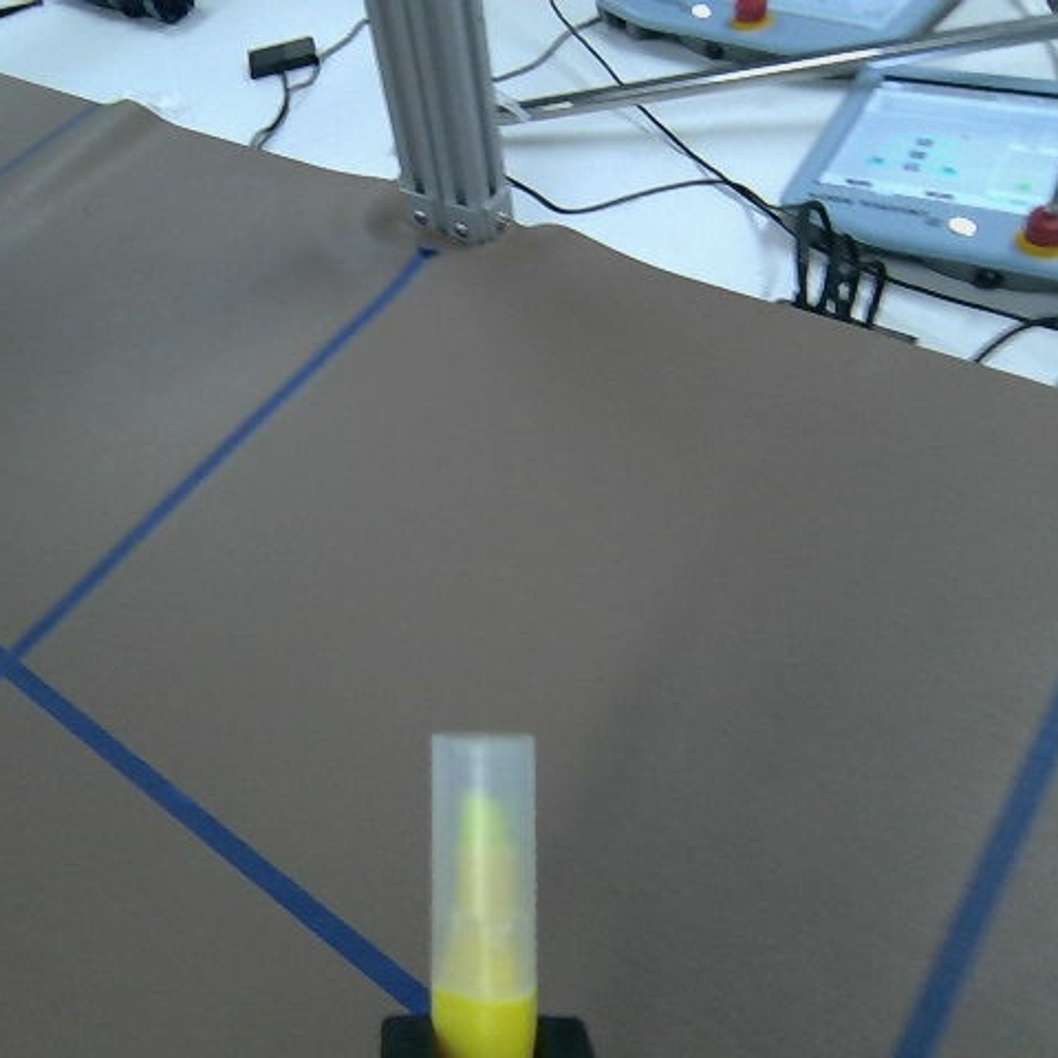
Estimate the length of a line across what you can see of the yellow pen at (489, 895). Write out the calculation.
Real span ~ 1.5 cm
Opposite edges: (433, 895), (534, 895)
Span in the image = 534 - 433 = 101 px
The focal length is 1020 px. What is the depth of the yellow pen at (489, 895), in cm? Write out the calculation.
Distance = focal length * real span / span in the image = 1020 * 1.5 / 101 = 15.1 cm
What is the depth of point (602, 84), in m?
0.943
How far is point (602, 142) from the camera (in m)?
0.873
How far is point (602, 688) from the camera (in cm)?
42.9
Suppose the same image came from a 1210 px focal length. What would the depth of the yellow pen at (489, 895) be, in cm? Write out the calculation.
Distance = focal length * real span / span in the image = 1210 * 1.5 / 101 = 18.0 cm
